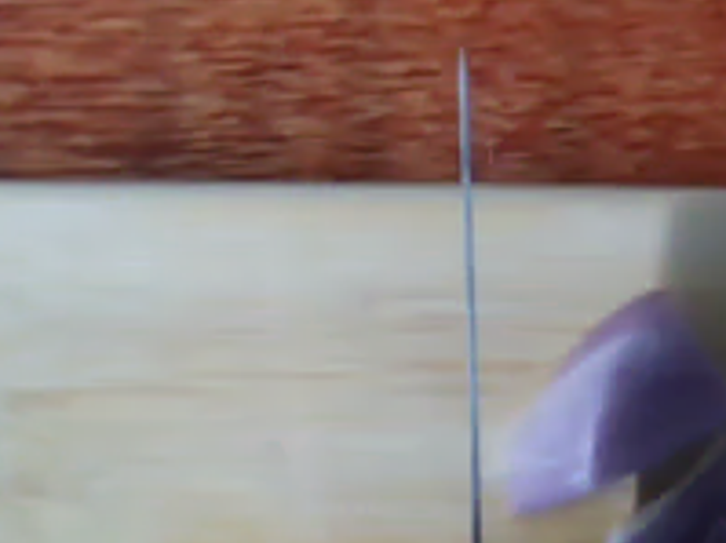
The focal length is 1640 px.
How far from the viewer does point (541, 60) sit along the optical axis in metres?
0.317

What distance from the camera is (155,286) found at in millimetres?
313

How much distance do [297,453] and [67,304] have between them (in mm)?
51

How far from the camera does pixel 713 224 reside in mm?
302

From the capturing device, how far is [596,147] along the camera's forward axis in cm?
31.8

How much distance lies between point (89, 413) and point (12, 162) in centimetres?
5.3

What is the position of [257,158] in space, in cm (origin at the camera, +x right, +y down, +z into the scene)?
(-2.1, -2.2, 32.6)

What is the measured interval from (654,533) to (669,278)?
0.157 feet

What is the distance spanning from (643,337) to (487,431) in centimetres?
3.5

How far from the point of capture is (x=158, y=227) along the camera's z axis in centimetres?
31.2

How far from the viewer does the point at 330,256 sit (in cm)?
30.9

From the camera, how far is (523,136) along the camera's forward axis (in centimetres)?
31.9

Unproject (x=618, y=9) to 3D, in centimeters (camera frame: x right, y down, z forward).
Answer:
(4.9, -5.1, 31.5)

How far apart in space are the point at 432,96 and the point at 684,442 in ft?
0.271

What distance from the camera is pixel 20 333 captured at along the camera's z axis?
31.7 centimetres

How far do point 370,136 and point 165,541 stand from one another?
0.087 metres

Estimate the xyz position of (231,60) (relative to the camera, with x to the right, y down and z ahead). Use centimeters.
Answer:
(-2.6, -4.1, 32.4)

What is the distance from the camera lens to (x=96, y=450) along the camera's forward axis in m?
0.318
